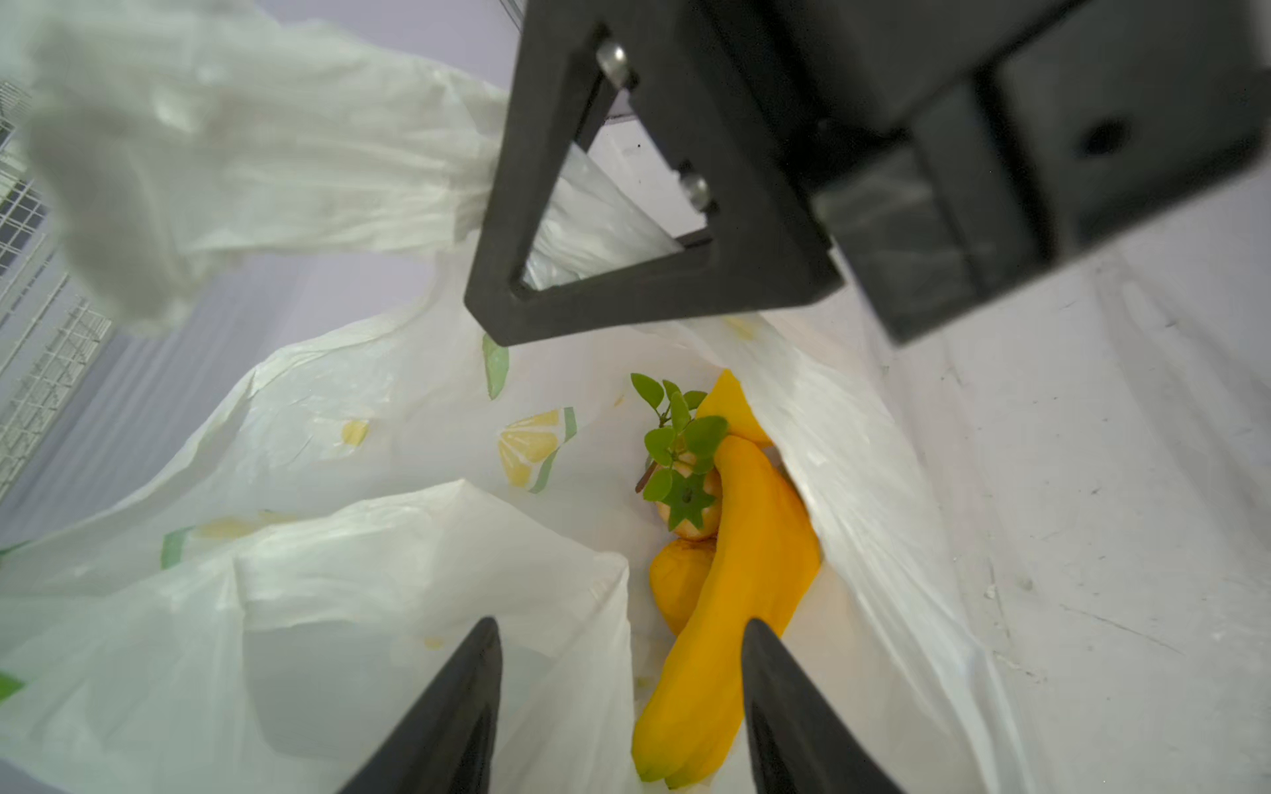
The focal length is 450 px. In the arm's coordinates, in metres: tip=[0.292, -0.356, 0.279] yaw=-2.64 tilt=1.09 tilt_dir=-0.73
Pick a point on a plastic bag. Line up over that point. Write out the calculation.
Plastic bag: pixel (377, 411)
Where the gripper would land: (833, 658)
Offset right in the picture ≈ -0.125 m
Offset up in the picture ≈ 0.089 m
Picture right, in the arm's axes = (cos(yaw), sin(yaw)) = (cos(-2.64), sin(-2.64)) = (-0.877, -0.481)
Picture up, in the arm's axes = (-sin(yaw), cos(yaw)) = (0.481, -0.877)
Move = offset right * picture right + offset up * picture up = -0.125 * (-0.877, -0.481) + 0.089 * (0.481, -0.877) = (0.152, -0.018) m
New position = tip + move = (0.292, -0.356) + (0.152, -0.018) = (0.444, -0.374) m
Distance to move = sqrt(0.152^2 + (-0.018)^2) = 0.153 m
Lined up already (within 0.02 m)? 0.153 >= 0.02, so no
